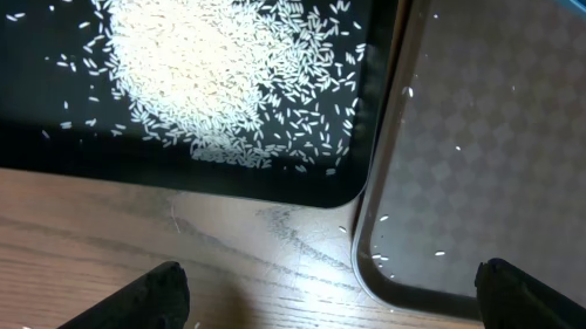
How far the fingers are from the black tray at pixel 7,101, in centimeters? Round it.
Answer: Right now, the black tray at pixel 7,101 is 27 cm from the gripper tips.
